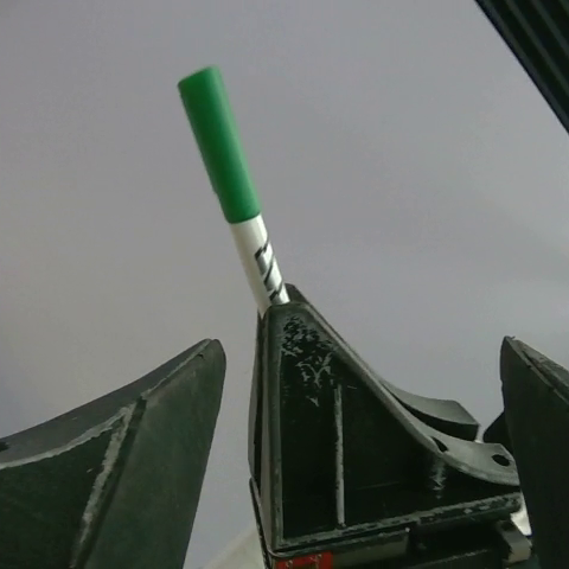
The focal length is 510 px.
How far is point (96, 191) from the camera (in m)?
0.729
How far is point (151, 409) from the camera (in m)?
0.099
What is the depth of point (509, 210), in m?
0.817
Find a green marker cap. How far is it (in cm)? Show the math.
Pixel: (203, 91)
Endpoints: (196, 72), (245, 219)
Size in the image = √((245 − 196)² + (219 − 72)²) = 155 px
Physical size ≈ 4.2 cm
Depth = focal length × physical size ÷ size in the image = 510 × 4.2 ÷ 155 = 13.8 cm
